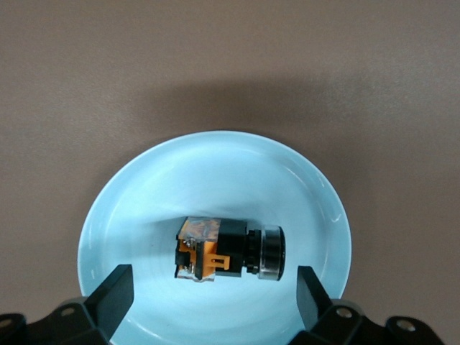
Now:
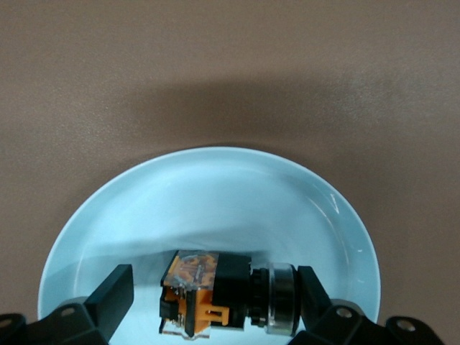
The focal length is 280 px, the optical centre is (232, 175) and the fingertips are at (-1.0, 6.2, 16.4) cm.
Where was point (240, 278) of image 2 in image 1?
[238, 235]
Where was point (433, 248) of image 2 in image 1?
[397, 217]
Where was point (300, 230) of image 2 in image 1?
[286, 200]
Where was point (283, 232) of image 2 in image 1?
[273, 202]
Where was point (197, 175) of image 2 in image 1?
[202, 154]
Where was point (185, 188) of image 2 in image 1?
[192, 166]
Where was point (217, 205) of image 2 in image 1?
[219, 180]
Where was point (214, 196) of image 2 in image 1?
[216, 172]
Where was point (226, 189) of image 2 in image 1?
[226, 166]
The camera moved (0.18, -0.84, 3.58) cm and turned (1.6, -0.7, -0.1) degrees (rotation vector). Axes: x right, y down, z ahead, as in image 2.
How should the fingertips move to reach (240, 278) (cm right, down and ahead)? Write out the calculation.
In image 1: (238, 235)
Lens distortion: small
With the camera's turn undone = (238, 235) rotated by (-1.6, 0.7, 0.1) degrees = (241, 243)
Parallax in y = 243 - 278 = -35 px
Pixels from centre = 243 - 175 = 68 px
Depth = (focal length × move down - pixels from centre × move ahead) / parallax = (280 × (-0.84) - 68 × 3.58) / (-35) = (-235.2 - 243.44) / (-35) = -478.64 / (-35) = 13.7 cm
Right of the camera = (x - centre x) × depth / focal length = (240 - 232) × 13.7 / 280 = 0.4 cm
Down from the camera = (y - centre y) × depth / focal length = (278 - 175) × 13.7 / 280 = 5.0 cm
Offset = (right, down, depth) - fingertips = (0.4, 5.0, 13.7) - (-1.0, 6.2, 16.4) = (1.4, -1.2, -2.7) cm
Would the fingertips close on that exact spot? maybe
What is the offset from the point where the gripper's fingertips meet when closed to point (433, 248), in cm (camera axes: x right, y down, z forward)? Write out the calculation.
In image 1: (397, 217)
Lens distortion: small
With the camera's turn undone = (397, 217) rotated by (-1.6, 0.7, 0.1) degrees = (402, 226)
Parallax in x = 402 - 433 = -31 px
Pixels from centre = 402 - 232 = 170 px
Depth = (focal length × move right - pixels from centre × move ahead) / parallax = (280 × 0.18 - 170 × 3.58) / (-31) = (50.4 - 608.6) / (-31) = -558.2 / (-31) = 18.0 cm
Right of the camera ≈ 13.1 cm
Down from the camera ≈ 4.7 cm
Offset = (right, down, depth) - fingertips = (13.1, 4.7, 18.0) - (-1.0, 6.2, 16.4) = (14.1, -1.5, 1.6) cm
Would the fingertips close on that exact spot? no
